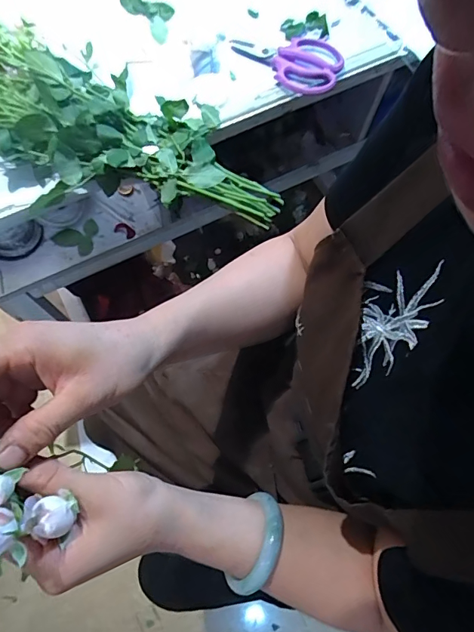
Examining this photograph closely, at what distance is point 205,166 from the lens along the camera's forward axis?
530 millimetres

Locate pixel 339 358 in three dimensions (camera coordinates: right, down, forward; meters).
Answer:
(0.068, 0.030, 0.286)

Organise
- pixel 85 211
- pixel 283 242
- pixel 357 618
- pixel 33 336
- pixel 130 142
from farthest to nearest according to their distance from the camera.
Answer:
pixel 85 211 > pixel 130 142 > pixel 283 242 > pixel 357 618 > pixel 33 336

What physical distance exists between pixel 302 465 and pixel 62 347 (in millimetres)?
279

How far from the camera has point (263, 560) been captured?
0.29m

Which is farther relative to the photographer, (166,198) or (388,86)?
(388,86)

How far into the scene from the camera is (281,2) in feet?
2.29

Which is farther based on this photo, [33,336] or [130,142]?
[130,142]

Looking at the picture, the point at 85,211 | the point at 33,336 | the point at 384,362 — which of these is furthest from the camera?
the point at 85,211

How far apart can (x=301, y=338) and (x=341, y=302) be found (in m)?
0.06

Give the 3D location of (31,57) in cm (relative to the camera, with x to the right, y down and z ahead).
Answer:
(-23.4, -29.0, 52.2)

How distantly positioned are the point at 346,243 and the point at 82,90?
43.5 centimetres

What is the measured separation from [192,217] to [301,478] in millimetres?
483

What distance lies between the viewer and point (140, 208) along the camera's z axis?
2.441ft

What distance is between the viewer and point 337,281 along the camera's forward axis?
304mm

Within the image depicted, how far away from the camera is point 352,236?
0.28 meters

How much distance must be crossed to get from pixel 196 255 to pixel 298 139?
581 mm

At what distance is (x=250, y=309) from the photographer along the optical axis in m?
0.35

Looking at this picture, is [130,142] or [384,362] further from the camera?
[130,142]

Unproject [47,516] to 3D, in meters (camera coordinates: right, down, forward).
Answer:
(-0.099, 0.106, 0.219)

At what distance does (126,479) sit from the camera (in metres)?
0.26

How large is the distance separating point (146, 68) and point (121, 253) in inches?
10.61

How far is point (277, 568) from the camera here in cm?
29.2
